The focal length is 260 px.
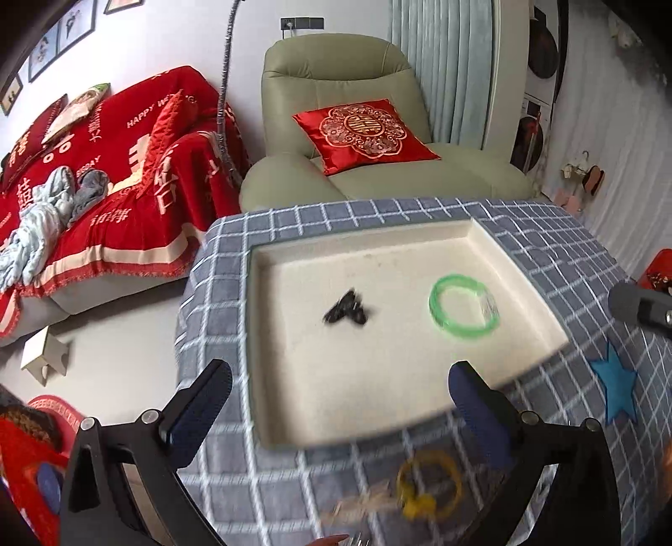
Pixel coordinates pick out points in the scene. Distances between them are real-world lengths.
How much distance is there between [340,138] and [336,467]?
34.05 inches

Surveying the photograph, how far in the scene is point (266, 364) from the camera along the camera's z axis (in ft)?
0.674

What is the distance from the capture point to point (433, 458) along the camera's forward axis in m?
0.151

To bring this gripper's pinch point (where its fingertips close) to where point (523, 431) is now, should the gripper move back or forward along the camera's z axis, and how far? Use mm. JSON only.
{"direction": "back", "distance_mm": 75}

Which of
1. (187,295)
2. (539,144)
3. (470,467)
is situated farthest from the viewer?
(539,144)

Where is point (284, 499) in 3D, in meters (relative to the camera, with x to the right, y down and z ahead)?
(-0.038, 0.149, 0.134)

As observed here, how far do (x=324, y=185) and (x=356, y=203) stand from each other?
10.49 inches

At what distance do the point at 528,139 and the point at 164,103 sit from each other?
2.081m

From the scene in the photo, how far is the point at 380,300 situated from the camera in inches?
9.96

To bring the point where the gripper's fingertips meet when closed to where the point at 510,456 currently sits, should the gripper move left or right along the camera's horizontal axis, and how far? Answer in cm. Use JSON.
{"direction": "right", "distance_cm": 5.0}

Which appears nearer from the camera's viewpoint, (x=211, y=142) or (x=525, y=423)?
(x=525, y=423)

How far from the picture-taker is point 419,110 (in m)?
1.012

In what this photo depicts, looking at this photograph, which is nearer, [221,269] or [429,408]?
[429,408]

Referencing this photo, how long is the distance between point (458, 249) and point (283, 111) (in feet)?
3.111

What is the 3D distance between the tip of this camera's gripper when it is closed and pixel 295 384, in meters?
0.085

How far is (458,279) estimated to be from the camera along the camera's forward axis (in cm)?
25.9

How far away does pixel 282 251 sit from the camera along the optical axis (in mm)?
284

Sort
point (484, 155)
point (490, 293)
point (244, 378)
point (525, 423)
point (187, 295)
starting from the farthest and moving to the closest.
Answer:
1. point (484, 155)
2. point (187, 295)
3. point (490, 293)
4. point (244, 378)
5. point (525, 423)

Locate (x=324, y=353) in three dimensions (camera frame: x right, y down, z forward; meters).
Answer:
(-0.013, 0.056, 0.214)

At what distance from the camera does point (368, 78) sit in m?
0.899

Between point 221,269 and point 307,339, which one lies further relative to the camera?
point 221,269

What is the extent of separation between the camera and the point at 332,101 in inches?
34.80

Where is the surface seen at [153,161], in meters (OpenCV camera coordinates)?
(-0.645, -0.434, 0.648)

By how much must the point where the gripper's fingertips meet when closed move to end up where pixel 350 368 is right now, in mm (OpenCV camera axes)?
(9, 31, 74)

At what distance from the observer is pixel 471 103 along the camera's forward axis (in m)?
0.834

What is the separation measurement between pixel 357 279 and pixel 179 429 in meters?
0.231

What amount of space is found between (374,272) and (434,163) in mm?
686
